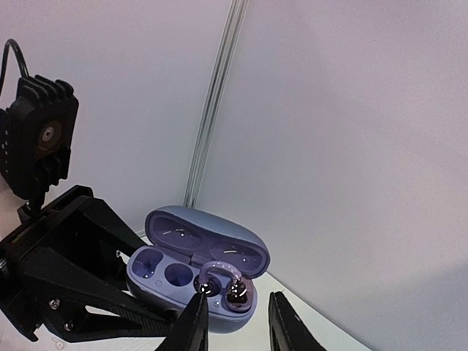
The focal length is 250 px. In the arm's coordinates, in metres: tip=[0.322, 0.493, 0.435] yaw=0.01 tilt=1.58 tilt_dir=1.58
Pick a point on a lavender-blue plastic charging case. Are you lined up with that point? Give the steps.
Lavender-blue plastic charging case: pixel (191, 238)
Where the gripper would land, going straight down: (235, 309)
Error right in the image: about -0.024 m
Error up in the image: about 0.028 m
Image right, in the arm's axes = (cos(yaw), sin(yaw)) = (cos(0.01), sin(0.01)) = (1.000, 0.010)
Image up, in the arm's axes = (-sin(yaw), cos(yaw)) = (-0.010, 1.000)
Move = error right * image right + error up * image up = -0.024 * (1.000, 0.010) + 0.028 * (-0.010, 1.000) = (-0.024, 0.028) m
New position = tip + move = (0.322, 0.493) + (-0.024, 0.028) = (0.298, 0.521) m
Length of the move = sqrt((-0.024)^2 + 0.028^2) = 0.037 m
Lined up (within 0.02 m)? 0.037 >= 0.02, so no
